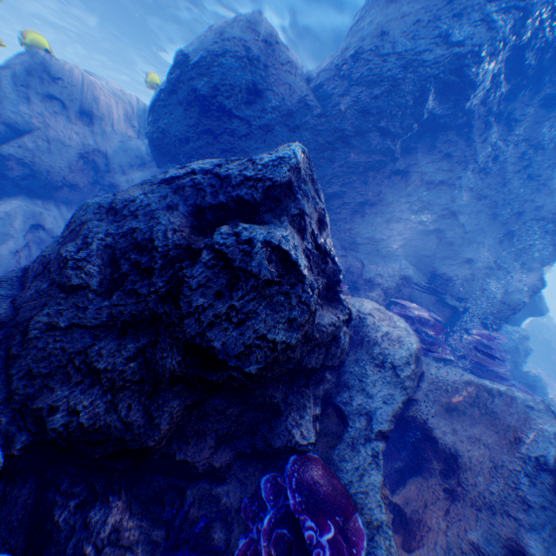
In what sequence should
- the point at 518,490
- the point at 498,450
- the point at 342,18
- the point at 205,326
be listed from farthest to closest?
the point at 342,18 → the point at 498,450 → the point at 518,490 → the point at 205,326

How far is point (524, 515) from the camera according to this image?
356cm

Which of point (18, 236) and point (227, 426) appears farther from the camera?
point (18, 236)

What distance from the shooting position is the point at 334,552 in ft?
7.47

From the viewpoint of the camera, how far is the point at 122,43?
2170cm

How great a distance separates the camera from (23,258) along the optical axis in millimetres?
6770

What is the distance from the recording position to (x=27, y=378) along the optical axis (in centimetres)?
207

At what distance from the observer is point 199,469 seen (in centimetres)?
281

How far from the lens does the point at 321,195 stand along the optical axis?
10.2 ft

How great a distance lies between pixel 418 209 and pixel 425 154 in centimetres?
148

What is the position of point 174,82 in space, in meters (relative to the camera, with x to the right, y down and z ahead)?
(-2.45, -4.63, 6.57)

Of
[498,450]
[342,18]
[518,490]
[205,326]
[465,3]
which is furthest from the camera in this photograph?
[342,18]

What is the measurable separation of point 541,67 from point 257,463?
10.8 meters

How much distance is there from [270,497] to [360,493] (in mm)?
986

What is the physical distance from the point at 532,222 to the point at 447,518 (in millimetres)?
8385

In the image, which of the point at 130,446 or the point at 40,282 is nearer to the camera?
the point at 130,446

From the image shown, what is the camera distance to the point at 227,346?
2.03m

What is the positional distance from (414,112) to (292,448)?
7849mm

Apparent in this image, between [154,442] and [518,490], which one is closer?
[154,442]

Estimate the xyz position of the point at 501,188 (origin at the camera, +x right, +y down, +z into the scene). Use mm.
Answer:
(6601, -2628, 8203)

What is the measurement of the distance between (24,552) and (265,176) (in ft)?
11.3

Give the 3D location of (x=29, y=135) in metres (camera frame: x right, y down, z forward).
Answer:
(-6.24, -3.57, 6.99)

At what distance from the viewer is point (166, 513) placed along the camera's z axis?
2740 millimetres
